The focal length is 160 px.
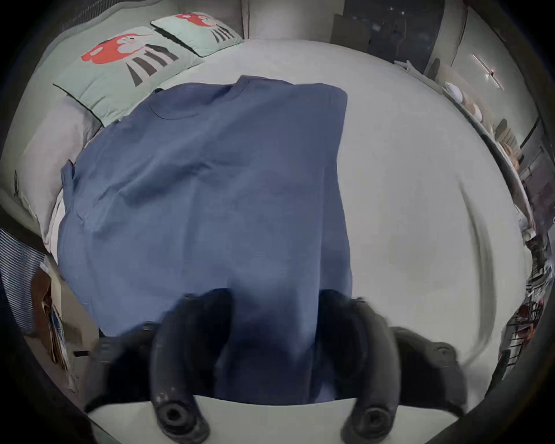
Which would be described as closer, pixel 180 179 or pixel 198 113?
pixel 180 179

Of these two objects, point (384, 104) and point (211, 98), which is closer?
point (211, 98)

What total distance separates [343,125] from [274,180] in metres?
0.126

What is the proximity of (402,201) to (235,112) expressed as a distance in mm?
223

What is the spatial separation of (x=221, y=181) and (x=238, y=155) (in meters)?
0.032

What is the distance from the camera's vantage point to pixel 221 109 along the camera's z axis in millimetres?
173

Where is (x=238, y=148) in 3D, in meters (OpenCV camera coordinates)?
(-0.041, -0.077, 0.158)

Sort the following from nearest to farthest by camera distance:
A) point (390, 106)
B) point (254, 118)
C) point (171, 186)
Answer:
point (171, 186) → point (254, 118) → point (390, 106)

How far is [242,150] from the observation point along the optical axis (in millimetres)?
158

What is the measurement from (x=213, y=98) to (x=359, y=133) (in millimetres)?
208

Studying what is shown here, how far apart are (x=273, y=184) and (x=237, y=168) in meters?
0.040

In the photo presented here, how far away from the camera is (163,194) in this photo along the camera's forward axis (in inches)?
5.73

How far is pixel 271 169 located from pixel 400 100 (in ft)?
1.222

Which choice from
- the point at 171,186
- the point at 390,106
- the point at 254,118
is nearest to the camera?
the point at 171,186

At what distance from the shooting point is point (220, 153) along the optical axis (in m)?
0.157

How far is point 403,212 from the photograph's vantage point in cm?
14.3

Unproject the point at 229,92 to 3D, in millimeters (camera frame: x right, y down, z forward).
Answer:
(-70, -188, 185)

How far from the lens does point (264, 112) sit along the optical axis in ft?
0.568

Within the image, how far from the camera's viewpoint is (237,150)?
0.517 feet

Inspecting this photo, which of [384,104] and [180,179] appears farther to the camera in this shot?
[384,104]

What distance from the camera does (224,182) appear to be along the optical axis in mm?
152

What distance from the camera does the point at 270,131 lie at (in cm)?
16.5

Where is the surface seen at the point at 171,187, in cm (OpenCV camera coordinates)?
(-11.2, -3.6, 14.8)
